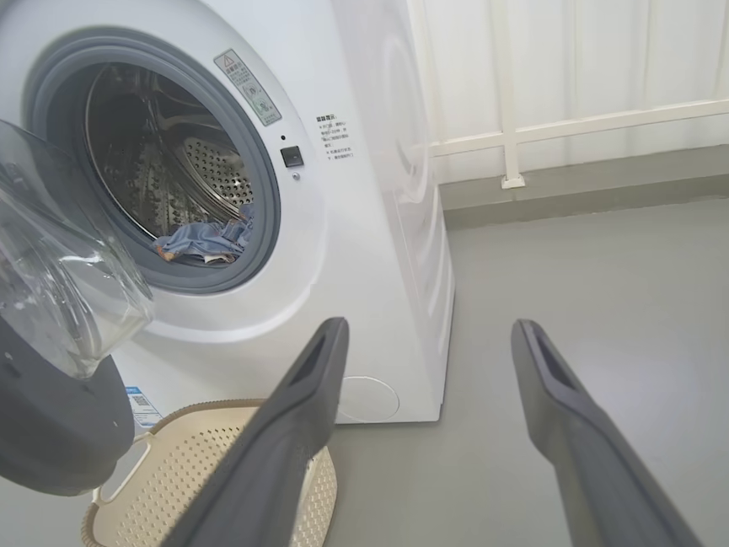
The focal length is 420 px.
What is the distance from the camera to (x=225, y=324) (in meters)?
0.648

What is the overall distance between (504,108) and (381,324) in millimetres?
946

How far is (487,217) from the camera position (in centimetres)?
125.9

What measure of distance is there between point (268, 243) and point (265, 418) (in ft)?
1.625

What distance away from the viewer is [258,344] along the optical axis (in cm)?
63.3

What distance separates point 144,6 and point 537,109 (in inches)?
43.61

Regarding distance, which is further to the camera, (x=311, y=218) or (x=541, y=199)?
(x=541, y=199)

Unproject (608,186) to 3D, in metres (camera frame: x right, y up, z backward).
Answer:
(0.696, 0.252, -1.121)

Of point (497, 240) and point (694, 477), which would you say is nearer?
point (694, 477)

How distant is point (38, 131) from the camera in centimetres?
55.3

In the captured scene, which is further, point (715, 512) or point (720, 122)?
point (720, 122)

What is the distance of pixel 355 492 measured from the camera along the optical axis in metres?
0.608

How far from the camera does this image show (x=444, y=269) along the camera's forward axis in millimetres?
854

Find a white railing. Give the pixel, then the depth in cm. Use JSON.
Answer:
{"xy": [638, 112], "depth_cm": 113.1}

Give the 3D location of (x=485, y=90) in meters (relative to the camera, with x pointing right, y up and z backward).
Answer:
(0.366, 0.557, -1.250)

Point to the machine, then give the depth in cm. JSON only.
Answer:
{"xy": [377, 171], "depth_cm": 46.3}

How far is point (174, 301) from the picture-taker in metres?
0.653

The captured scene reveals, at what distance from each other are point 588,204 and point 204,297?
41.55 inches

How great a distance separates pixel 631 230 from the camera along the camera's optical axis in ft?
3.362
